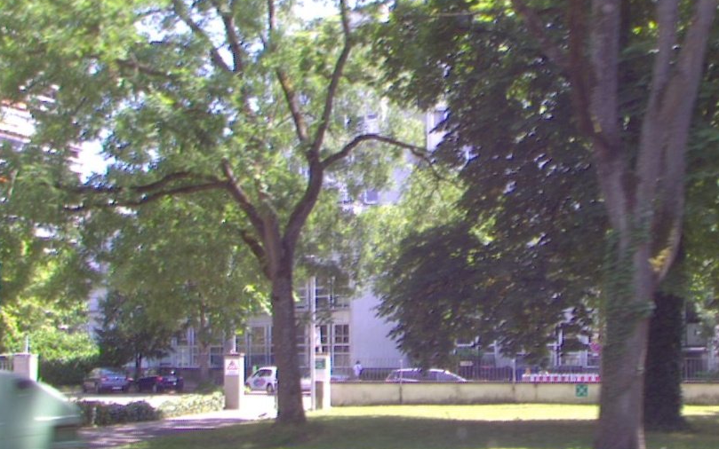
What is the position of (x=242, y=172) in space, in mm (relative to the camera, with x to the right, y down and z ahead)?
(-2429, -1013, 19033)

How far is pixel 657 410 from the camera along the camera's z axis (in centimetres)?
1685

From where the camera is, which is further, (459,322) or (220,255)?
(220,255)

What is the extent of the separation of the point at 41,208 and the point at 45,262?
3.61 meters

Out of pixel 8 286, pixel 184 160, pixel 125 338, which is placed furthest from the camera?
pixel 125 338

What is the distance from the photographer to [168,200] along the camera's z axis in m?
18.7

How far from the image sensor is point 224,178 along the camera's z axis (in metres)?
17.4

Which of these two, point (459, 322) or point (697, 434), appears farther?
point (459, 322)

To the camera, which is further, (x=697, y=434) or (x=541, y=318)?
(x=541, y=318)

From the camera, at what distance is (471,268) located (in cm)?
2135

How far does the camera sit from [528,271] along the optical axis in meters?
17.2

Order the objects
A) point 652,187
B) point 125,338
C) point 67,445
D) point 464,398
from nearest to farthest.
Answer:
point 67,445 → point 652,187 → point 464,398 → point 125,338

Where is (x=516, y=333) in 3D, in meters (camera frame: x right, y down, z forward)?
(3.21, 2.10, 17.42)

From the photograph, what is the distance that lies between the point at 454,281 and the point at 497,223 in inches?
69.1

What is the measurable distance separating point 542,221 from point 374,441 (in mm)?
9299

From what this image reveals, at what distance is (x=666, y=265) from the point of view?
11.3 meters

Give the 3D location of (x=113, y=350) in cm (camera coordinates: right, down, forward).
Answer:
(-1557, 775, 5659)

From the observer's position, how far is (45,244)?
16.8 meters

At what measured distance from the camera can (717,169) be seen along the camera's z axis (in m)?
14.0

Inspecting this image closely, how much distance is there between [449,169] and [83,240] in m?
7.97

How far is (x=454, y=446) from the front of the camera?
13.7 meters

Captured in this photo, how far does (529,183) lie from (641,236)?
8.17m

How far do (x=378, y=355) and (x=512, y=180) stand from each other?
1648 inches
